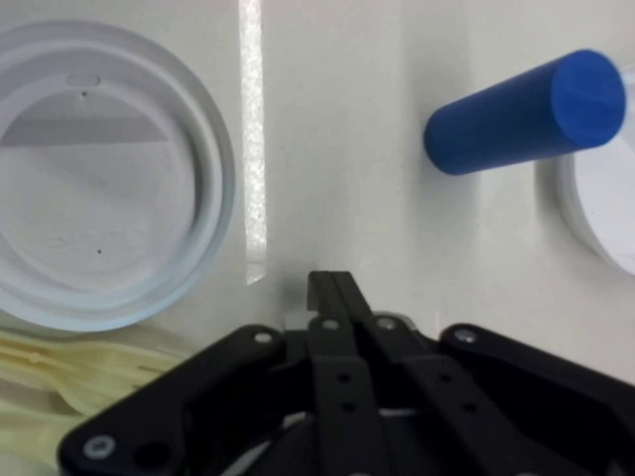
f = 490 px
For my lab report, what is the width of the blue cylinder, in meters? Number only.
0.028
How far is the plainer white disc at pixel [624, 192] to the blue cylinder at pixel [521, 112], in meters? Number only.
0.112
Tell me: the blue cylinder or the plainer white disc, which is nearer the camera?
blue cylinder
